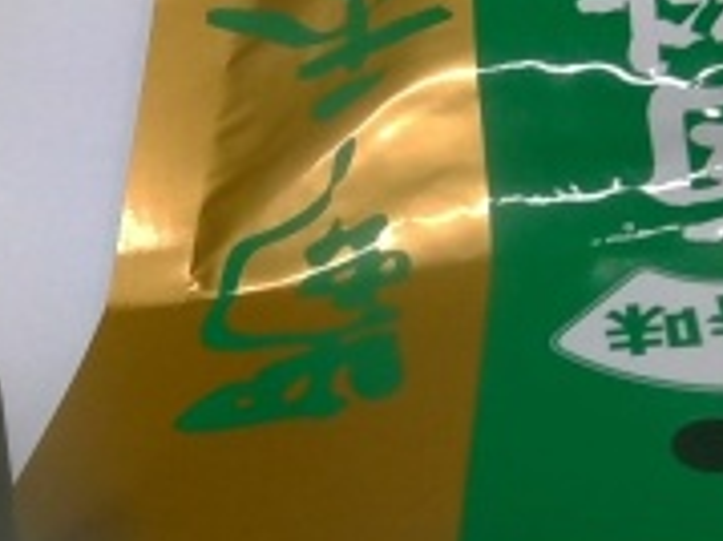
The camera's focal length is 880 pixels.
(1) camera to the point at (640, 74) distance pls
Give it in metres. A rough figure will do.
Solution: 0.12 metres.
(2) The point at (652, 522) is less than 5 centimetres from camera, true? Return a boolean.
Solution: False
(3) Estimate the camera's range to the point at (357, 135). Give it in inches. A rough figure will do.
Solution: 5 inches.
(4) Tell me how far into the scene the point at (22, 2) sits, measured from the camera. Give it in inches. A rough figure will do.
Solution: 7 inches.
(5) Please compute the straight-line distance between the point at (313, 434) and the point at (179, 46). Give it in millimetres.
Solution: 89 millimetres.
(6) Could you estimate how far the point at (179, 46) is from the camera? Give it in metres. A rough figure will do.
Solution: 0.16 metres.
